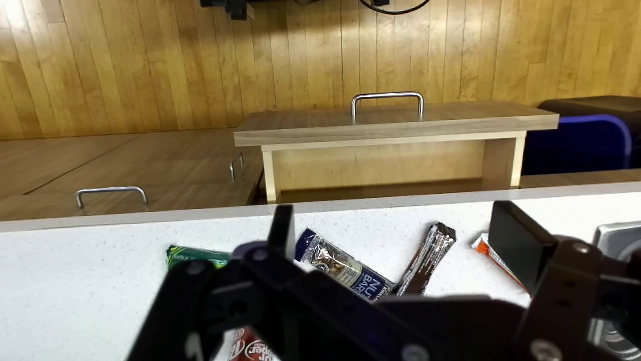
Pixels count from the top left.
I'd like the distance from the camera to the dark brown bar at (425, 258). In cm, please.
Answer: I'd say 46.1 cm.
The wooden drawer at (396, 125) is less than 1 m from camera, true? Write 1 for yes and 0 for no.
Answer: 1
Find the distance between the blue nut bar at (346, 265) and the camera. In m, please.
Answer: 0.472 m or so.
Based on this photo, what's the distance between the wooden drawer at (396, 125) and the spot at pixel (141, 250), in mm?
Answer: ~368 mm
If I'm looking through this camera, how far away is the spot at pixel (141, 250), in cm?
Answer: The camera is 47.1 cm from the spot at pixel (141, 250).
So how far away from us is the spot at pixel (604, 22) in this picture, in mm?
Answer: It's roughly 1220 mm from the lens.
